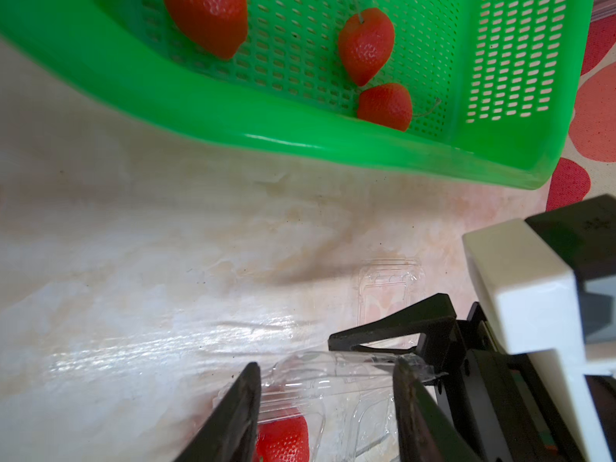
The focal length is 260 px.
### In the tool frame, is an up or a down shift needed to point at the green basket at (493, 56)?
up

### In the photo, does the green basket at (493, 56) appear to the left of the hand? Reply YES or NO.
NO

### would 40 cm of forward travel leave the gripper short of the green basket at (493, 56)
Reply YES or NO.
NO

